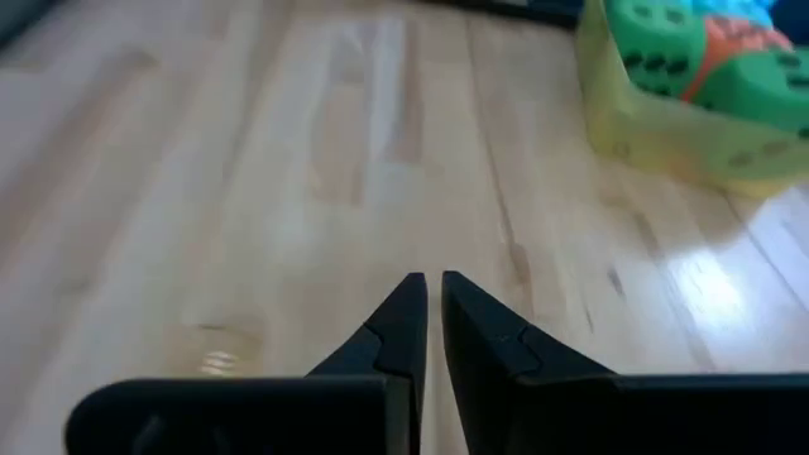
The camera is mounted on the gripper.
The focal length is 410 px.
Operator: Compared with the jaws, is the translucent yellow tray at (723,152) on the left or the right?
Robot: right
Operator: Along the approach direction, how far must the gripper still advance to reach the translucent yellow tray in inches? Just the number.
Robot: 9.0
